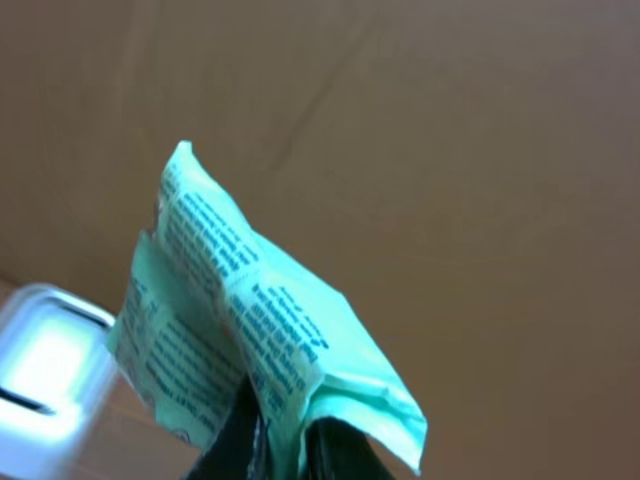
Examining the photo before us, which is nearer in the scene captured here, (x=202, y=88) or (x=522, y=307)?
(x=202, y=88)

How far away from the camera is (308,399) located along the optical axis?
7.3 cm

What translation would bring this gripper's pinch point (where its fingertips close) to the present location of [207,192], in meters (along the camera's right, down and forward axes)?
(-0.021, -0.046, 0.012)

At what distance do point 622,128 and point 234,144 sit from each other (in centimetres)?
27.4

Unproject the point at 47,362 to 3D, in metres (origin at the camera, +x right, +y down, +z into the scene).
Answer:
(-0.213, 0.095, 0.320)

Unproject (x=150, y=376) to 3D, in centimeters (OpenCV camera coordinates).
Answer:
(-4.2, 3.4, 10.4)

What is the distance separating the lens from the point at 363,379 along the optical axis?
0.079 m

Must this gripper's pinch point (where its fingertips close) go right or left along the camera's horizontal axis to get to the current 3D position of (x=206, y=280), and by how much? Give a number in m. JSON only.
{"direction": "left", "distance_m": 0.018}

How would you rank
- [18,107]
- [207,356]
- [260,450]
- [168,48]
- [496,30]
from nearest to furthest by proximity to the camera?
[260,450]
[207,356]
[496,30]
[168,48]
[18,107]

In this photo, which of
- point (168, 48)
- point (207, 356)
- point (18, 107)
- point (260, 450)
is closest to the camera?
point (260, 450)

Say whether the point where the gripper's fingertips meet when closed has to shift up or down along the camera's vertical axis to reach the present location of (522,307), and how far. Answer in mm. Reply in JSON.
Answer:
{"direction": "down", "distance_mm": 25}

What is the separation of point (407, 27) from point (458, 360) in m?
0.312

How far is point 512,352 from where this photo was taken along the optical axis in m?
0.427

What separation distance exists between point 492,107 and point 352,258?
162 mm

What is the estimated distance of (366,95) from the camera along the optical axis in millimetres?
308

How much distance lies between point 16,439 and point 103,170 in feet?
0.718

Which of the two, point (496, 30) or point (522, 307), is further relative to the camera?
point (522, 307)

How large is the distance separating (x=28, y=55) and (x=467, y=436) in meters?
0.568

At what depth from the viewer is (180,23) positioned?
29.5 centimetres

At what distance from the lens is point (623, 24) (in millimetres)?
273

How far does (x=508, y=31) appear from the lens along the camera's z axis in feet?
0.920

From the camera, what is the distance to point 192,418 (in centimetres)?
9.9

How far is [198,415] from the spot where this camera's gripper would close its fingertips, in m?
0.022

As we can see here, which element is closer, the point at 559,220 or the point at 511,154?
the point at 511,154

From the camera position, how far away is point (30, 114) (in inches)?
13.54

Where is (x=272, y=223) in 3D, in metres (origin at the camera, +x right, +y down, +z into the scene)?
(-0.042, -0.014, 0.376)

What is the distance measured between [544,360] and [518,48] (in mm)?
292
